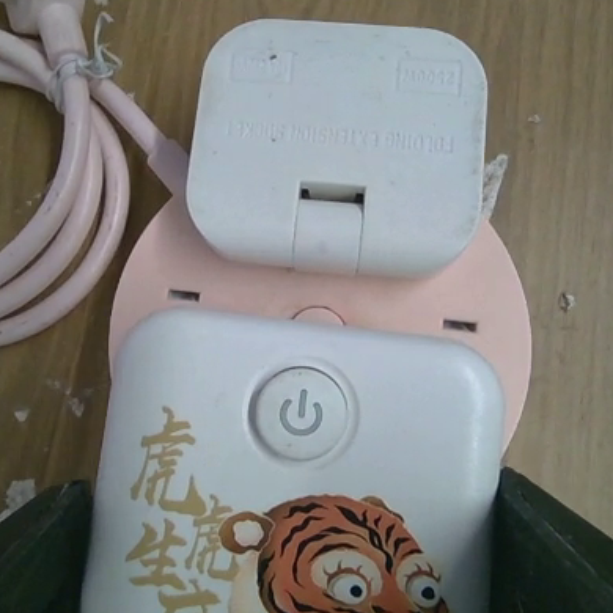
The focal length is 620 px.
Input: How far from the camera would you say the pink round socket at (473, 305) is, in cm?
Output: Looks like 14.6 cm.
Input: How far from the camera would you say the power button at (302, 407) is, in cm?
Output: Looks like 8.4 cm.
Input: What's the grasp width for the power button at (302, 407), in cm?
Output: It's about 1.3 cm across.
